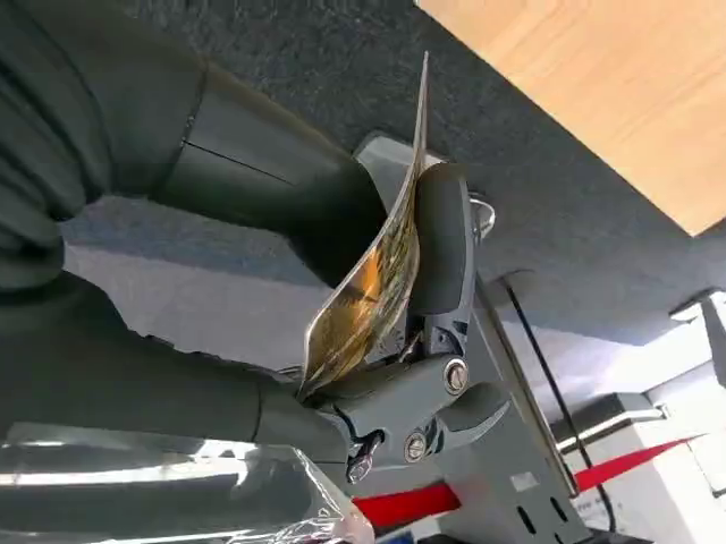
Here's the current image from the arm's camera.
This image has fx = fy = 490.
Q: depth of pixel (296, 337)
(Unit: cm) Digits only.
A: 205.4
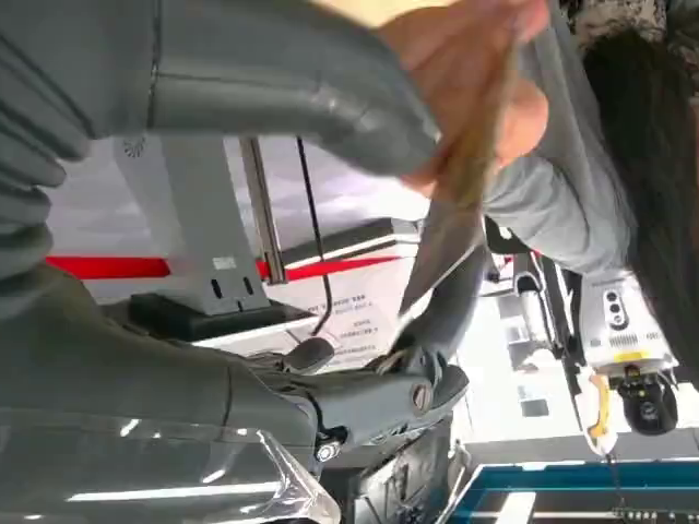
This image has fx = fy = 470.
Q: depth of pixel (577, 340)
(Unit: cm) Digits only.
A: 168.1
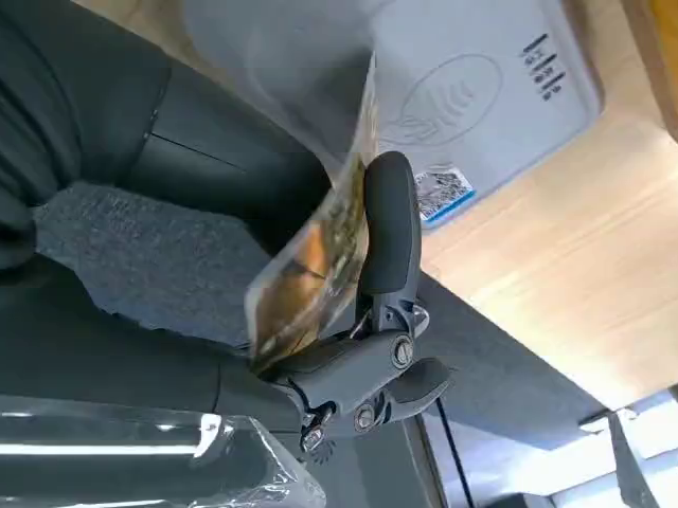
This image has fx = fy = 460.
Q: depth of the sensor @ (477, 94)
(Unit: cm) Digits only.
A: 14.0
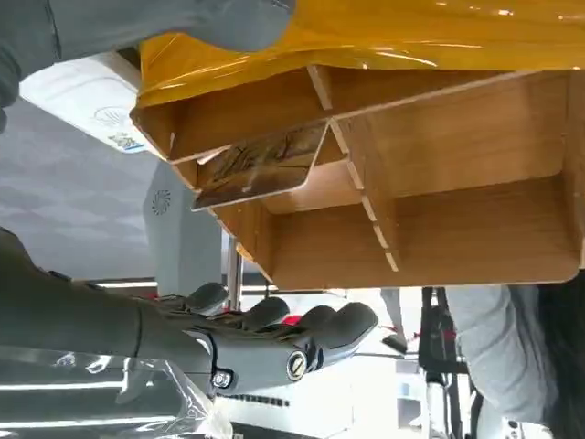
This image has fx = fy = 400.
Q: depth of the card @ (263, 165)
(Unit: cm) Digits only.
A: 16.8
